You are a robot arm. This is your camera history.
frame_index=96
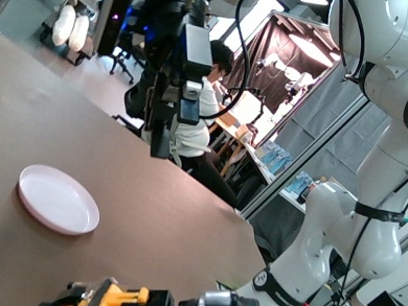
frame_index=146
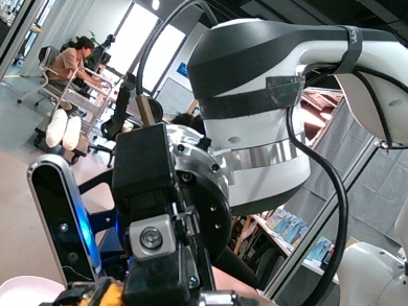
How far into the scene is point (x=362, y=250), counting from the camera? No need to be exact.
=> Estimated at 0.87 metres.
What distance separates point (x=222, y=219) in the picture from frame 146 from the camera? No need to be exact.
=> It's about 0.28 metres away.
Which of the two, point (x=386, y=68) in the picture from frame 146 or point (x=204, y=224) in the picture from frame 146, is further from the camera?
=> Point (x=386, y=68) in the picture from frame 146 lies farther out.
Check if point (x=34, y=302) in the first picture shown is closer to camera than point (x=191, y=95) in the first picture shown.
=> no
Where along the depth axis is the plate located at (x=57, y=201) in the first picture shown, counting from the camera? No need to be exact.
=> The plate located at (x=57, y=201) in the first picture shown sits about 0.82 metres away.
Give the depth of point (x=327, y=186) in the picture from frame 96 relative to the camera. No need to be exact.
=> The depth is 1.02 metres.
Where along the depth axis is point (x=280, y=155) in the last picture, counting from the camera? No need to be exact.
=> Point (x=280, y=155) in the last picture sits about 0.42 metres away.
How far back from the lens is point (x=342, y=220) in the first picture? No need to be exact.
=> The depth is 0.93 metres.
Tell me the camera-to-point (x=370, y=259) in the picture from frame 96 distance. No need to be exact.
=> Maybe 0.85 metres.
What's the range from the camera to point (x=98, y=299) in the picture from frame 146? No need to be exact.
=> About 0.14 metres from the camera.
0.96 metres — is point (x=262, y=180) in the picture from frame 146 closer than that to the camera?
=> yes
